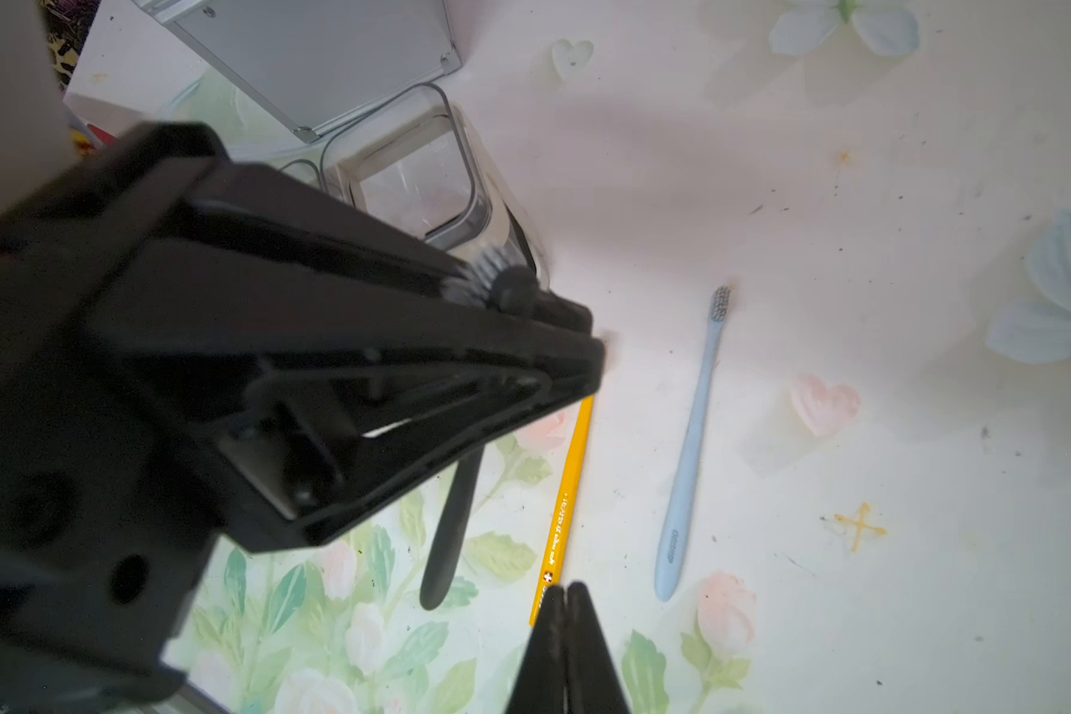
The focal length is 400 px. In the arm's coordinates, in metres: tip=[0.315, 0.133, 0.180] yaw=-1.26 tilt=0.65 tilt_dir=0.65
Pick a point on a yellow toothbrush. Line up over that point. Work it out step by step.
Yellow toothbrush: at (572, 473)
Spot straight below the gripper: (631, 493)
Gap right in the image ~ -0.037 m
Gap up in the image ~ 0.011 m
Image right, in the arm's axes = (cos(yaw), sin(yaw)) = (cos(-1.26), sin(-1.26)) = (0.306, -0.952)
Image up, in the arm's axes = (-sin(yaw), cos(yaw)) = (0.952, 0.306)
Move = gap right * image right + gap up * image up = -0.037 * (0.306, -0.952) + 0.011 * (0.952, 0.306) = (-0.001, 0.039) m
Target = tip + move = (0.315, 0.133) + (-0.001, 0.039) = (0.314, 0.172) m
Distance to move = sqrt((-0.001)**2 + 0.039**2) = 0.039 m
Lined up before the move (within 0.02 m)? 0.039 >= 0.02, so no
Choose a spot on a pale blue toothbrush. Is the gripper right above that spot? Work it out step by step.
Pale blue toothbrush: at (676, 528)
Spot straight below the gripper: (631, 493)
Gap right in the image ~ 0.029 m
Gap up in the image ~ -0.019 m
Image right, in the arm's axes = (cos(yaw), sin(yaw)) = (cos(-1.26), sin(-1.26)) = (0.306, -0.952)
Image up, in the arm's axes = (-sin(yaw), cos(yaw)) = (0.952, 0.306)
Move = gap right * image right + gap up * image up = 0.029 * (0.306, -0.952) + (-0.019) * (0.952, 0.306) = (-0.009, -0.033) m
Target = tip + move = (0.315, 0.133) + (-0.009, -0.033) = (0.306, 0.100) m
Distance to move = sqrt((-0.009)**2 + (-0.033)**2) = 0.034 m
Lined up (within 0.02 m)? 0.034 >= 0.02, so no
